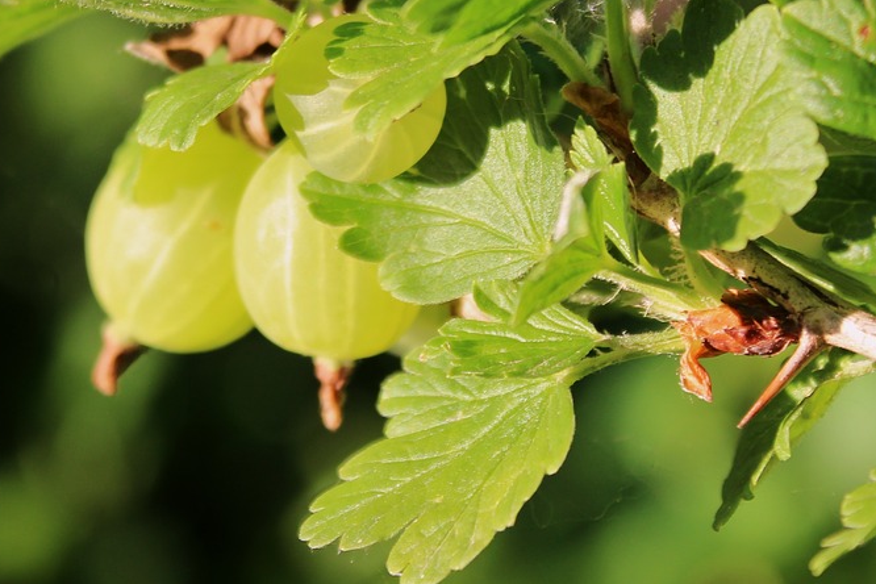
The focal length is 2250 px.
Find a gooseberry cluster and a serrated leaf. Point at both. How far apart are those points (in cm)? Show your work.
Gooseberry cluster: pixel (254, 230), depth: about 20.2 cm
Serrated leaf: pixel (464, 441), depth: about 19.0 cm
Difference across the image: about 2.5 cm
Depth difference = 20.2 - 19.0 = 1.2 cm
Straight-line distance = sqrt(difference across the image^2 + depth difference^2) = sqrt(2.5^2 + 1.2^2) = 2.8 cm
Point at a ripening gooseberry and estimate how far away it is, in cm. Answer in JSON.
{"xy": [171, 242], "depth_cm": 21.6}
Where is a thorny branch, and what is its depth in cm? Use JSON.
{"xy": [806, 296], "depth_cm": 18.1}
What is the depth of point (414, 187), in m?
0.191
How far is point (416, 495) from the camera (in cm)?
19.0
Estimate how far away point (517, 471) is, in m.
0.187
